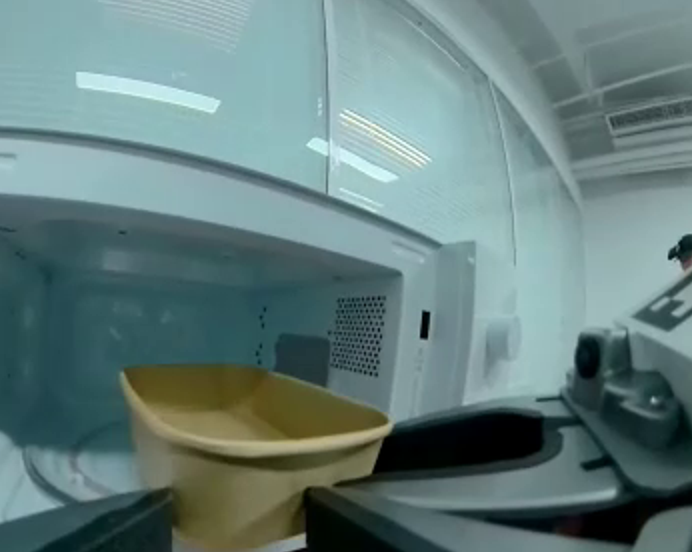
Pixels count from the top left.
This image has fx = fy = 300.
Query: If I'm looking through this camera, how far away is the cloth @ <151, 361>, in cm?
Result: Not in the image.
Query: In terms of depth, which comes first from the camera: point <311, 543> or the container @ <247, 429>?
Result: point <311, 543>
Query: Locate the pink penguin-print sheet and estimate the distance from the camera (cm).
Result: Can't see any pink penguin-print sheet.
